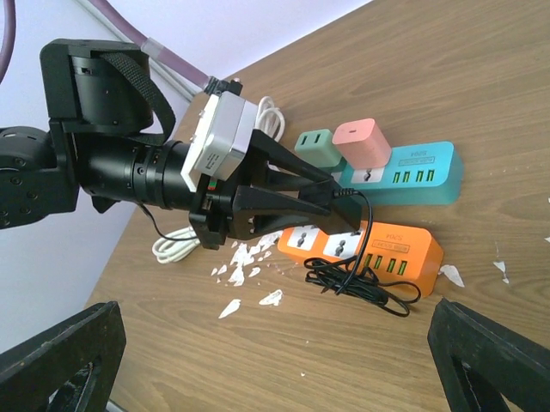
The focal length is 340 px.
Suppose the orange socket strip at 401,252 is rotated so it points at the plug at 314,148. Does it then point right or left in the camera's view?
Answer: left
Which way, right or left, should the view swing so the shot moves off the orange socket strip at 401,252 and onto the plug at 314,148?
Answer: left
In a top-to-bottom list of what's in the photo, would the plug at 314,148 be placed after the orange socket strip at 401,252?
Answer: no
